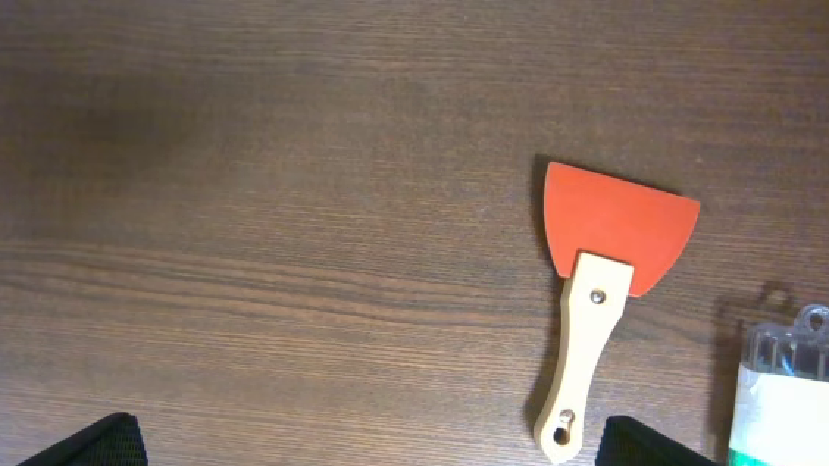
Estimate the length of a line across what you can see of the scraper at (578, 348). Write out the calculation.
Actual size ≈ 18.0 cm
Endpoints: (549, 457), (625, 181)
Apparent size = √((625 - 549)² + (457 - 181)²) = 286 px
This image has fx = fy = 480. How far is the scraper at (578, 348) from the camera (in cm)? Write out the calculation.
Distance from the camera = focal length × actual size / apparent size = 480 × 18.0 / 286 = 30.2 cm
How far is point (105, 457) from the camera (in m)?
0.08
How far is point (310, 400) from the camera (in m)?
0.31
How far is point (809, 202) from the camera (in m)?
0.31
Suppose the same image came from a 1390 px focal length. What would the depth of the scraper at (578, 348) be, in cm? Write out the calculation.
Distance from the camera = focal length × actual size / apparent size = 1390 × 18.0 / 286 = 87.5 cm
